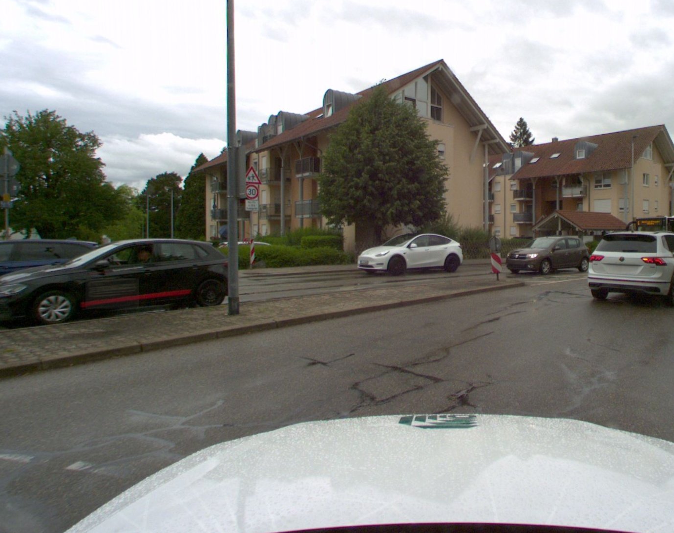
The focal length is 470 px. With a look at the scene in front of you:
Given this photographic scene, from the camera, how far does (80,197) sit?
41.7 m

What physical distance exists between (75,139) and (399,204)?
2735 centimetres

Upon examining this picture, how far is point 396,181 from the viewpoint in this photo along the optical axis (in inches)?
907

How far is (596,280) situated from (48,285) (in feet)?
33.2

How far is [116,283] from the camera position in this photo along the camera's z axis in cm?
943

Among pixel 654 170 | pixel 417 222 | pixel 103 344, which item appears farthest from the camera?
pixel 654 170

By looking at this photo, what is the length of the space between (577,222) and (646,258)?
92.3ft

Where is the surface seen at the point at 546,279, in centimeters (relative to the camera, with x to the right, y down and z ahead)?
(713, 48, 1506)

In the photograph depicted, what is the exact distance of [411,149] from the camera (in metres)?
23.5

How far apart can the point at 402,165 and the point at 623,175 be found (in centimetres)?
3229

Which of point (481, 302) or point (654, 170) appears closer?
point (481, 302)

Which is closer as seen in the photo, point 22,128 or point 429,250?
point 429,250

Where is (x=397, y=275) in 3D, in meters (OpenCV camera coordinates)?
(2.38, 0.34, 17.82)

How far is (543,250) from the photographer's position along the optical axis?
1735cm

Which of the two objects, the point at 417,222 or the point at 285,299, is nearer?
the point at 285,299

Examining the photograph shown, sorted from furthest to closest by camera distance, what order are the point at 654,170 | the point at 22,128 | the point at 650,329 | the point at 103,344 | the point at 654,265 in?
the point at 654,170
the point at 22,128
the point at 654,265
the point at 650,329
the point at 103,344

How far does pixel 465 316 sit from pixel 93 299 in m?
6.52

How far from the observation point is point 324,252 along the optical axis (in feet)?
73.7

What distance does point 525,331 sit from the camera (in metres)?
7.11

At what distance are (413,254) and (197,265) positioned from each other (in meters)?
9.93

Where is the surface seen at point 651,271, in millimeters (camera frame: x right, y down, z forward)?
(6486, 129, 8747)

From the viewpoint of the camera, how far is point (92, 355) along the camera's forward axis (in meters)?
6.49

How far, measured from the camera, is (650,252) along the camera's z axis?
875cm
